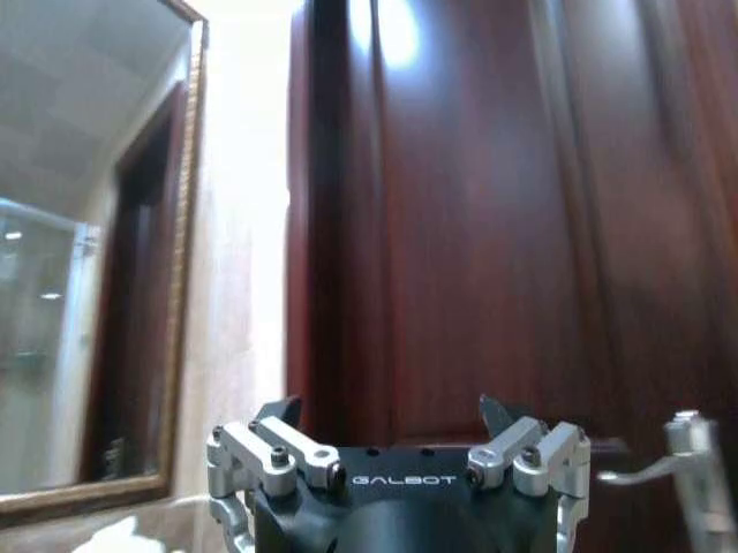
- distance from camera to the spot at pixel [231, 129] (cm): 113.0
- depth gap the spot at pixel [198, 448] vs the spot at pixel [548, 345] (cm): 35.9
- distance from camera to the spot at pixel [111, 156] (cm): 132.0
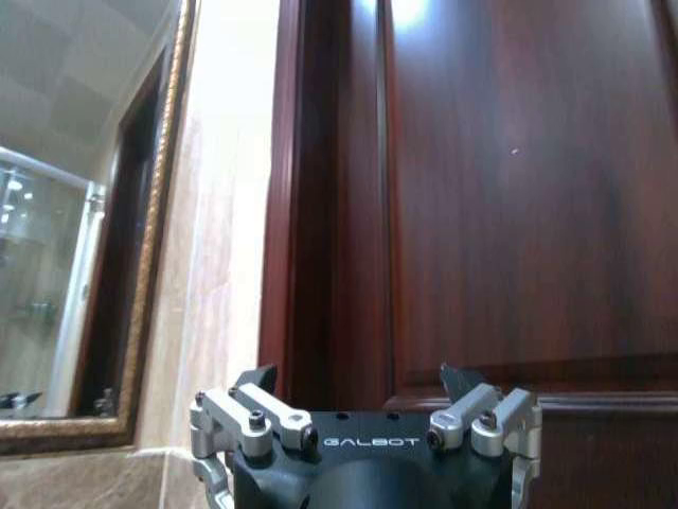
- distance from camera to the spot at pixel [3, 75] (cm): 124.4
- depth gap the spot at pixel [34, 150] vs the spot at pixel [429, 315] (cm): 128.4
- distance from camera to the spot at pixel [138, 163] (cm): 174.4
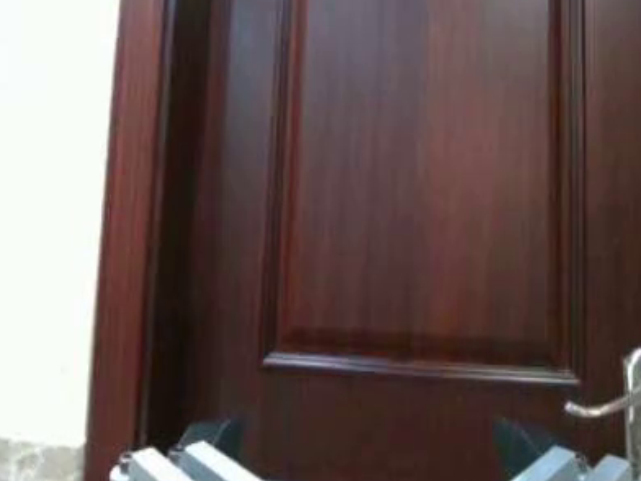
- distance from camera to the spot at pixel [92, 357] (cm): 67.1
- distance from camera to the spot at pixel [149, 396] (cm): 67.3
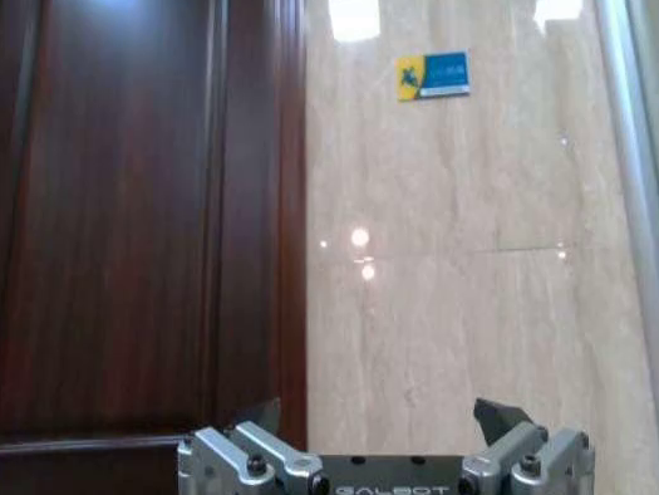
- distance from camera to the spot at pixel [521, 349] (cm): 57.2
- distance from camera to the spot at pixel [570, 357] (cm): 56.1
